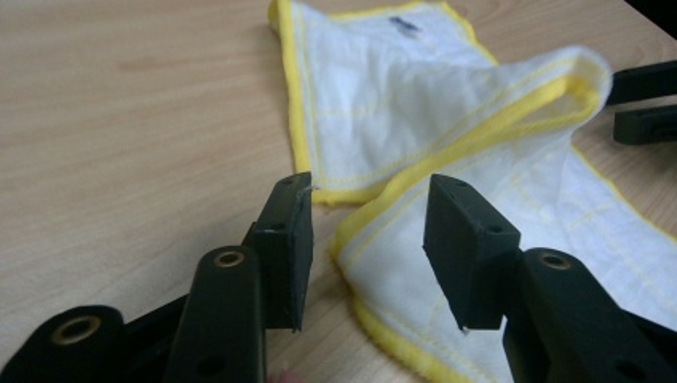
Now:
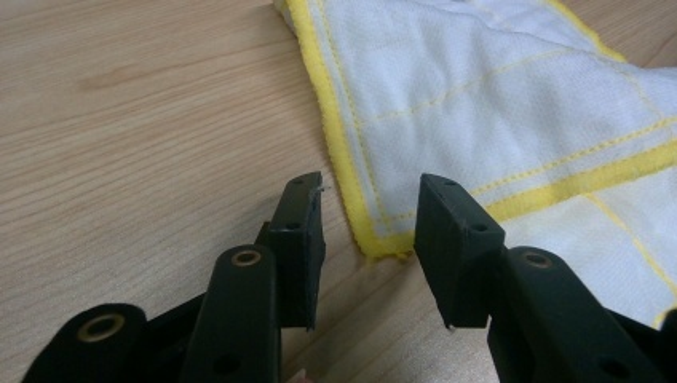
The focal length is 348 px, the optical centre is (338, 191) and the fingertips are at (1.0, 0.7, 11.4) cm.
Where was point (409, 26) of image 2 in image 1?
[360, 54]
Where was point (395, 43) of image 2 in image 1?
[349, 65]
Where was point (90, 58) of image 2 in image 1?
[126, 46]
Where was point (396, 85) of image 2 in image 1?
[345, 93]
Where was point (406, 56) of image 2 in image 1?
[355, 75]
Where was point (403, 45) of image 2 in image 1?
[354, 67]
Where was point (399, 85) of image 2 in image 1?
[347, 94]
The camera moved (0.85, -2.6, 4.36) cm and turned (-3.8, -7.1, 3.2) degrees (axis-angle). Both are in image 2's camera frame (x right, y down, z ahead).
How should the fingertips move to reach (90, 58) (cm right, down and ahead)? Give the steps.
In image 1: (126, 46)
Lens distortion: small
Corrected for the turn = (126, 46) rotated by (3.8, 7.1, -3.2) degrees = (168, 39)
Disparity in x = 168 - 90 = 78 px
Pixels from centre = 168 - 338 = -170 px
Depth = (focal length × move right - pixels from centre × move ahead) / disparity = (348 × 0.85 - (-170) × 4.36) / 78 = (295.8 - (-741.2)) / 78 = 1037 / 78 = 13.3 cm
Right of the camera ≈ -9.6 cm
Down from the camera ≈ -5.2 cm
Offset = (right, down, depth) - fingertips = (-9.6, -5.2, 13.3) - (1.0, 0.7, 11.4) = (-10.6, -5.9, 1.9) cm
Between the fingers? no
